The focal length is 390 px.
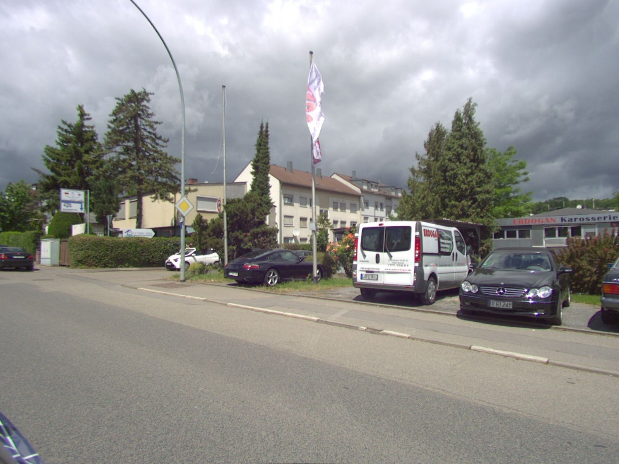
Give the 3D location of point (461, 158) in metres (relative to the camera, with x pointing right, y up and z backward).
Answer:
(11.02, 5.18, -28.05)

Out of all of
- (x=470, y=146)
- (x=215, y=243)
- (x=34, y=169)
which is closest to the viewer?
(x=215, y=243)

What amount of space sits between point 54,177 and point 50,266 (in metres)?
8.98

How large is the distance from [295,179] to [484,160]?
2823cm

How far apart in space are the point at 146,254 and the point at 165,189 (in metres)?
4.71

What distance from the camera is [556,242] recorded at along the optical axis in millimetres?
29731

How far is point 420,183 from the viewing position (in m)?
31.0

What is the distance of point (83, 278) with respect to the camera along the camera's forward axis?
17.9 metres

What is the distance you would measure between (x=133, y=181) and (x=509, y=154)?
35.0 m

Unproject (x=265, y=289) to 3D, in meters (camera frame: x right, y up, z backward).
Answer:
(-1.39, -1.79, -12.34)

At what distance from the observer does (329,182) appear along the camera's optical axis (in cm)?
6019

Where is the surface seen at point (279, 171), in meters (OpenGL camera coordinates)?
(-4.12, 8.16, -52.95)

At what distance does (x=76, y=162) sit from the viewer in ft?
100

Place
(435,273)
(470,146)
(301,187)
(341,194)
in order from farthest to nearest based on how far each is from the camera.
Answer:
(341,194)
(301,187)
(470,146)
(435,273)

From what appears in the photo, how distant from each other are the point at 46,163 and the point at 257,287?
27.1 meters

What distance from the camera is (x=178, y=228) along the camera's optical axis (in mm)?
33749

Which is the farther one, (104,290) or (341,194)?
(341,194)

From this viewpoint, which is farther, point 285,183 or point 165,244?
point 285,183

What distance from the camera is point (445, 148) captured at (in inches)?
1139

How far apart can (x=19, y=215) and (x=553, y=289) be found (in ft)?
146

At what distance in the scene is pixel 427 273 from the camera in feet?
29.3

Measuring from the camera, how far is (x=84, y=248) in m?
22.4

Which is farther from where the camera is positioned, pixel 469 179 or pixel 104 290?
pixel 469 179
